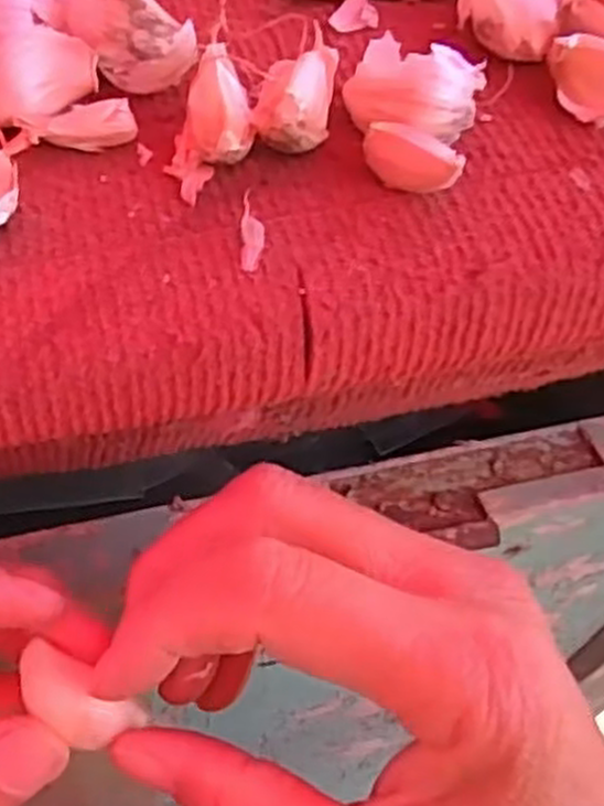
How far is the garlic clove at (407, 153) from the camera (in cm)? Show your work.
Edge pixels: (363, 138), (463, 172)
Real span ~ 2.5 cm
Apparent span = sqrt((463 - 363)**2 + (172 - 138)**2) = 106 px
Focal length ~ 870 px
Distance = focal length * real span / apparent span = 870 * 2.5 / 106 = 20.5 cm
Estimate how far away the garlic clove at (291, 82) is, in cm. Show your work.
Edge pixels: (314, 20), (295, 153)
Real span ~ 3.3 cm
Apparent span = sqrt((314 - 295)**2 + (153 - 20)**2) = 134 px
Distance = focal length * real span / apparent span = 870 * 3.3 / 134 = 21.4 cm
